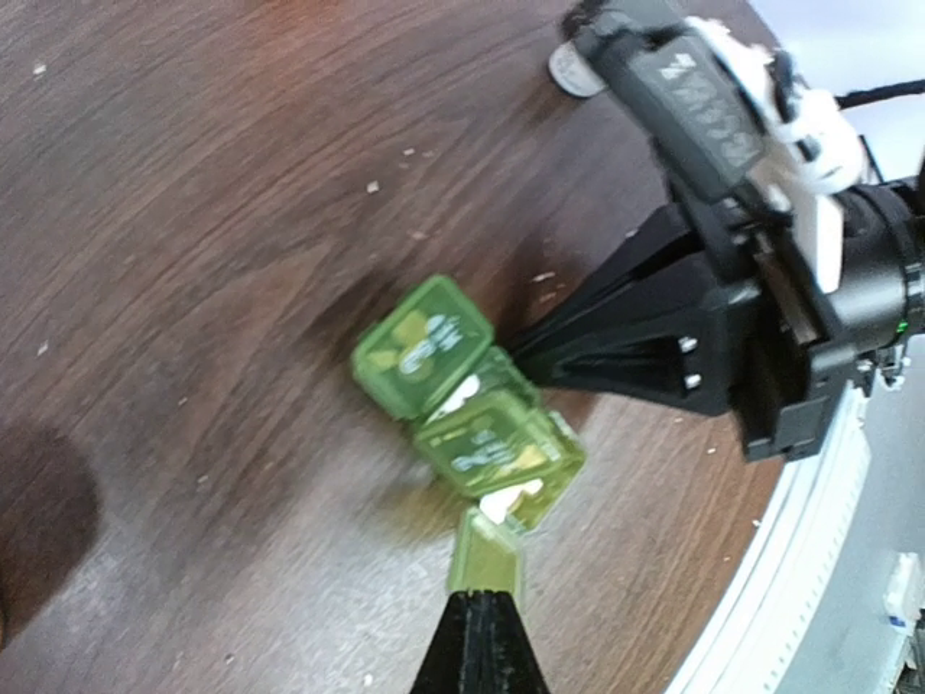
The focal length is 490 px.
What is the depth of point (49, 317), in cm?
11.7
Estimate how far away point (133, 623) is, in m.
0.119
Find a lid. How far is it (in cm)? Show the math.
Location: (422, 350)
Edges: (373, 398), (471, 301)
Size in pixels = √((471 - 373)² + (398 - 301)²) = 138 px
True size ≈ 4.2 cm
Depth = focal length · true size / size in pixels = 490 · 4.2 / 138 = 14.9 cm
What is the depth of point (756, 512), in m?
0.247
